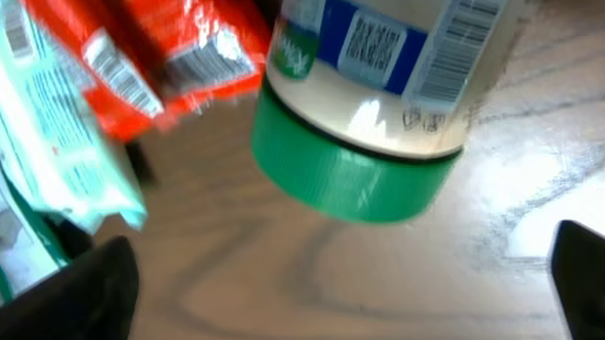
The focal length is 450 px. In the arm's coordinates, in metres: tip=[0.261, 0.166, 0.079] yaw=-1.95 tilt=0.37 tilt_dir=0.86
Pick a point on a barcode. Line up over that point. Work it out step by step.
Barcode: at (215, 64)
Spot straight below the gripper: (369, 206)
Offset right in the picture: about -0.070 m
Offset up in the picture: about 0.026 m
Picture right, in the arm's axes = (cos(yaw), sin(yaw)) = (cos(-1.95), sin(-1.95)) = (-0.370, -0.929)
Picture up, in the arm's axes = (-sin(yaw), cos(yaw)) = (0.929, -0.370)
Move = offset right * picture right + offset up * picture up = -0.070 * (-0.370, -0.929) + 0.026 * (0.929, -0.370) = (0.050, 0.055) m
Goal = tip + move = (0.261, 0.166) + (0.050, 0.055) = (0.311, 0.221) m
Length of the move = sqrt(0.050^2 + 0.055^2) = 0.074 m
Lined up to begin with (within 0.02 m)? 0.074 >= 0.02, so no
